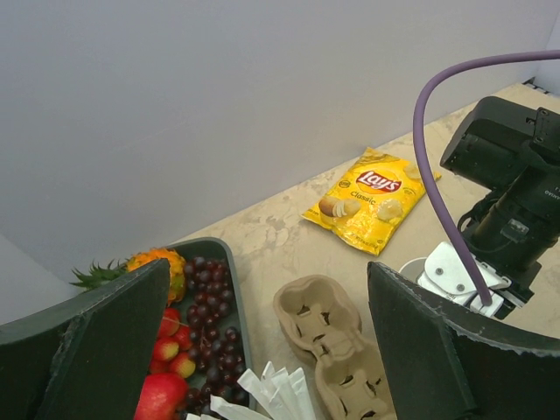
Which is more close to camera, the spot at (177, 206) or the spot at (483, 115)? The spot at (483, 115)
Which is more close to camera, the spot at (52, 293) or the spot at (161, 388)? The spot at (161, 388)
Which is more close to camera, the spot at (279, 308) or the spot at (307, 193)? The spot at (279, 308)
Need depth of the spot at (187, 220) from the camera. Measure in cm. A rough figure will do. 71 cm
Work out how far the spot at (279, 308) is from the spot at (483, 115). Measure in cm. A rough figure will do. 32 cm
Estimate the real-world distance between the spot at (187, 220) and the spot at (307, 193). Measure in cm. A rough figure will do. 26 cm
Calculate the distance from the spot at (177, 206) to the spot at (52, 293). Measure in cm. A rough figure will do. 27 cm
